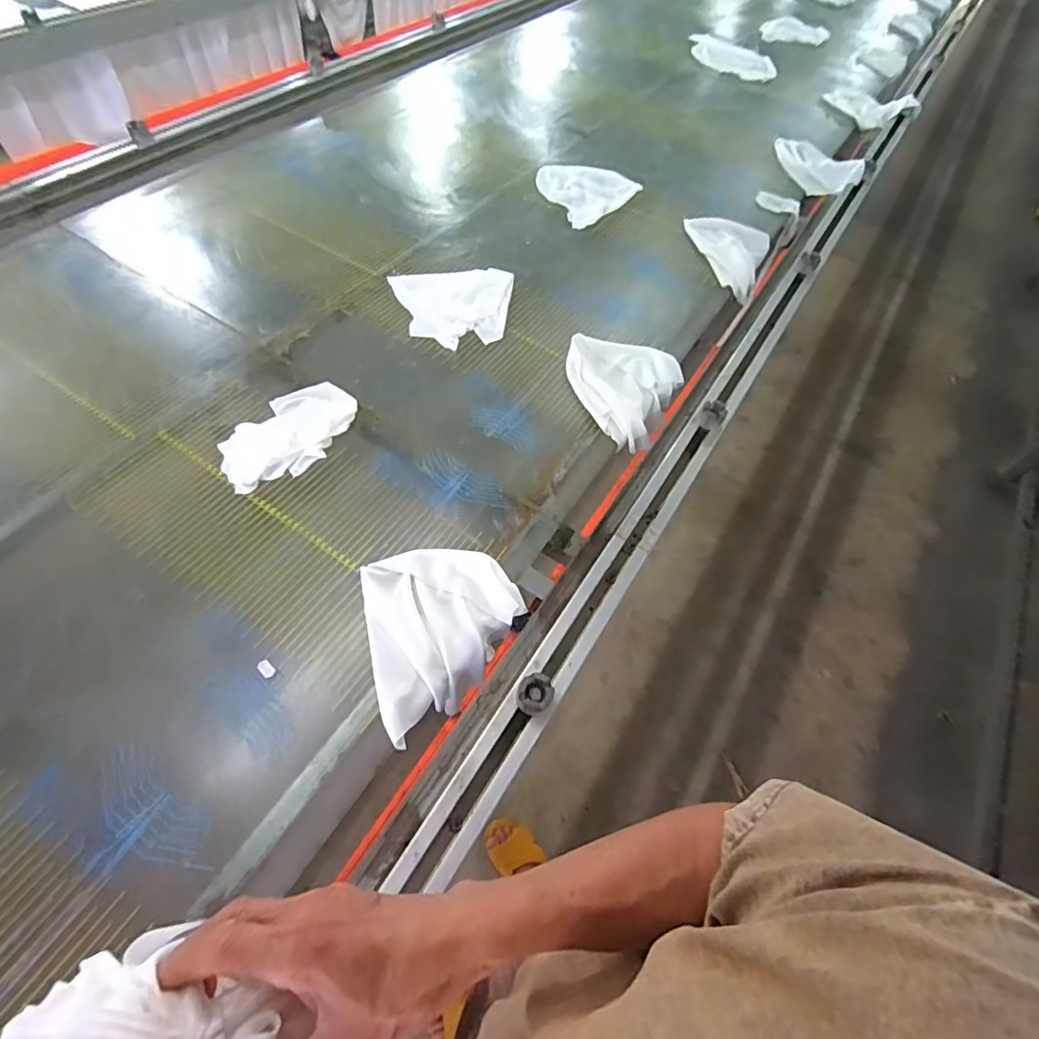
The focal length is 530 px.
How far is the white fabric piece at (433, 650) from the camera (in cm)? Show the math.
Endpoints: (403, 553), (403, 750)
Physical size ≈ 23.9 cm
Size in pixels = 750 - 553 = 197 px
Depth = focal length * physical size / size in pixels = 530 * 23.9 / 197 = 64.3 cm
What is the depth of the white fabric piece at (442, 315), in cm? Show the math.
Endpoints: (388, 284), (513, 275)
Physical size ≈ 22.1 cm
Size in pixels = sqrt((513 - 388)^2 + (284 - 275)^2) = 125 px
Depth = focal length * physical size / size in pixels = 530 * 22.1 / 125 = 93.7 cm
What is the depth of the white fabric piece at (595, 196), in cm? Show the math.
Endpoints: (536, 188), (642, 188)
Physical size ≈ 22.9 cm
Size in pixels = 642 - 536 = 106 px
Depth = focal length * physical size / size in pixels = 530 * 22.9 / 106 = 114.5 cm
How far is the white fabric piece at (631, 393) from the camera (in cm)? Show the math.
Endpoints: (630, 344), (630, 453)
Physical size ≈ 17.8 cm
Size in pixels = 453 - 344 = 109 px
Depth = focal length * physical size / size in pixels = 530 * 17.8 / 109 = 86.6 cm
